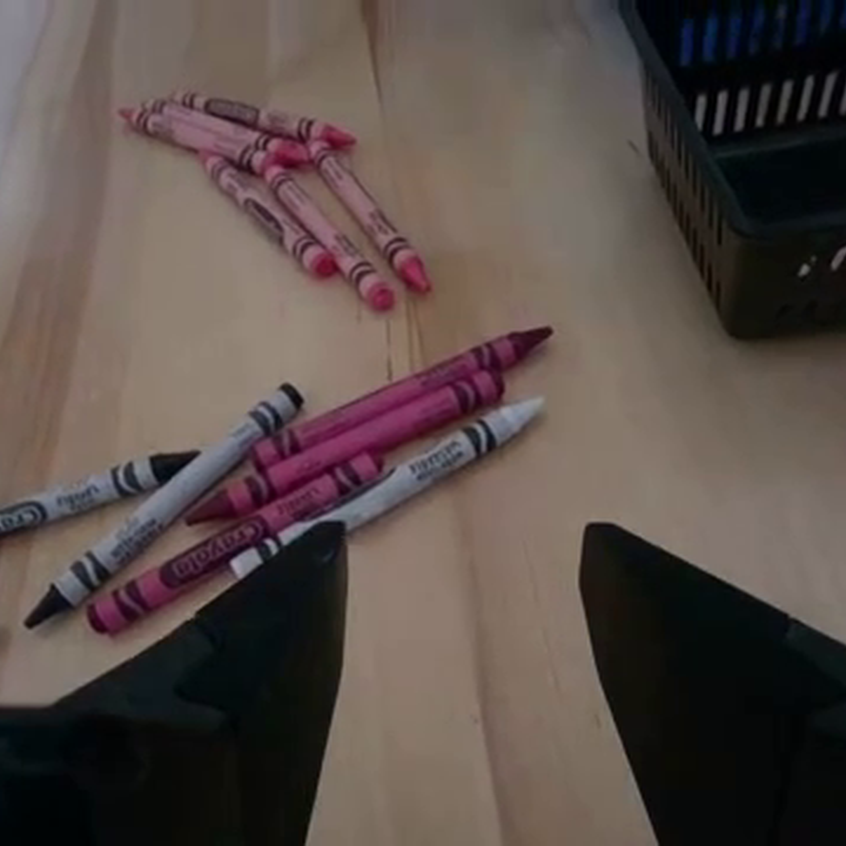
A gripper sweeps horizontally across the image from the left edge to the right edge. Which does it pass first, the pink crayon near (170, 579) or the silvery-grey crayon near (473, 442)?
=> The pink crayon
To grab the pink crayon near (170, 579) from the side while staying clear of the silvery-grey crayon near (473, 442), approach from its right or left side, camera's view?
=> Left
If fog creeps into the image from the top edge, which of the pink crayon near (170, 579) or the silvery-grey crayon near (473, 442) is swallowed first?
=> The silvery-grey crayon
